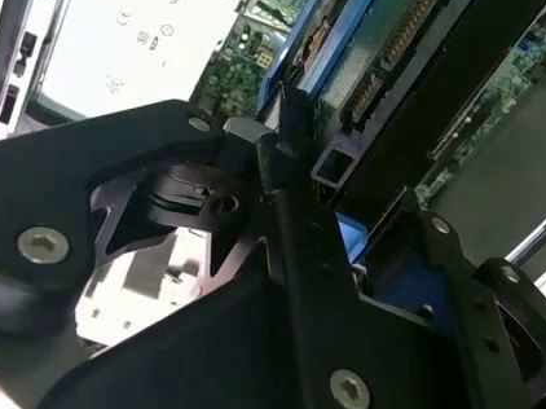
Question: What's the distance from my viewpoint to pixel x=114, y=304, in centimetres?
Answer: 63.4 cm

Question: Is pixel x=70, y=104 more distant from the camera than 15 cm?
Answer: Yes

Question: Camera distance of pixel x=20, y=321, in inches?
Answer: 2.6 in

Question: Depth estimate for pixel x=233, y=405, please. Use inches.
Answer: 2.6 in

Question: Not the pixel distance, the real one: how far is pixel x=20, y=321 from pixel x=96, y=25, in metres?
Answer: 0.237 m

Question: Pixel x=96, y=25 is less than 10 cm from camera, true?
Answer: No

